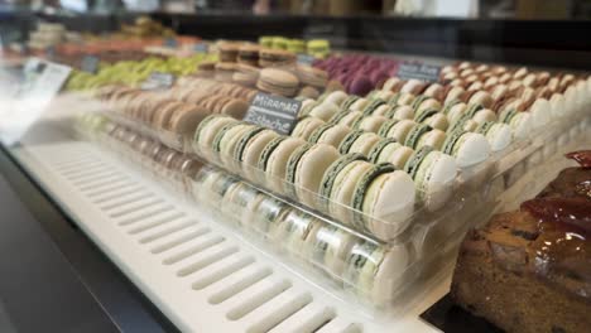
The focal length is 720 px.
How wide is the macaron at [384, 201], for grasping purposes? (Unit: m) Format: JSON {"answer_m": 0.047}
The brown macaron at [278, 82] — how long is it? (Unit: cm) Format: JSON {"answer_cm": 3.9}
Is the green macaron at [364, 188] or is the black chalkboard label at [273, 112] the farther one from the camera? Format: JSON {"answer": "black chalkboard label"}
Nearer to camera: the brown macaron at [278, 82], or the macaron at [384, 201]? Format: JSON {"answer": "macaron"}
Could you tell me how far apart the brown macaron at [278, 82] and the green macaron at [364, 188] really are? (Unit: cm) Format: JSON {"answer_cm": 28.2}
